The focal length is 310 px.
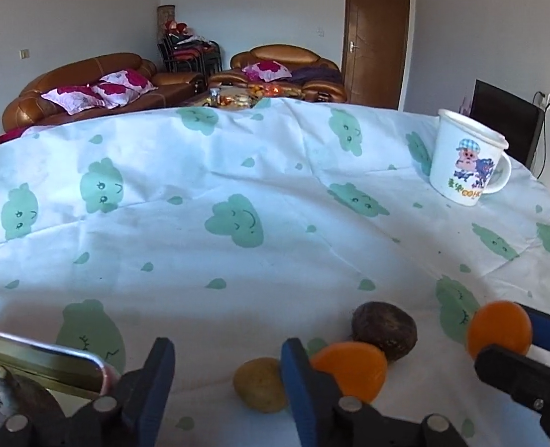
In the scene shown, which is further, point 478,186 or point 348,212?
point 478,186

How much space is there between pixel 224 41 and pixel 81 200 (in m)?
4.37

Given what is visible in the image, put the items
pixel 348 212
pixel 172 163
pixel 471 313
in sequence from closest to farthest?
1. pixel 471 313
2. pixel 348 212
3. pixel 172 163

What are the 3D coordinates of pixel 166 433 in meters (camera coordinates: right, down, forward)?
(-0.046, 0.094, 0.106)

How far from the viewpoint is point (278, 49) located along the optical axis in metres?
3.47

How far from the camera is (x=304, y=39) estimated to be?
3.61 meters

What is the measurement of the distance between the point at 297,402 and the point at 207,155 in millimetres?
260

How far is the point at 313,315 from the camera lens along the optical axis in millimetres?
174

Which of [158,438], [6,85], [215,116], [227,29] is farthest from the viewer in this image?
[227,29]

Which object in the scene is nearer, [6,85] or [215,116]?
[215,116]

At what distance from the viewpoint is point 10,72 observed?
5.197ft

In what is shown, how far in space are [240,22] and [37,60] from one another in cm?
269.7

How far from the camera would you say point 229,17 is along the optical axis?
139.52 inches

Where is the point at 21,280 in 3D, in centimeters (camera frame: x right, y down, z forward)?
(-18.7, 3.6, 16.6)

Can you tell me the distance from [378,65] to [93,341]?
4.50 meters

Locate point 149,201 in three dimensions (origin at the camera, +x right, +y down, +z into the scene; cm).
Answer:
(-11.2, -2.2, 25.9)

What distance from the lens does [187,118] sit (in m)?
0.30

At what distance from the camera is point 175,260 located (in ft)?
0.66

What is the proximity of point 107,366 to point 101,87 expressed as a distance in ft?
9.13

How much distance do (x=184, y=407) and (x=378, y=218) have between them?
222 millimetres

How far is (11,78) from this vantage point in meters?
1.61

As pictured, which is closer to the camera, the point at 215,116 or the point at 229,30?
the point at 215,116

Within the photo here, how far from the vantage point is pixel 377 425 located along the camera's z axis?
0.204ft
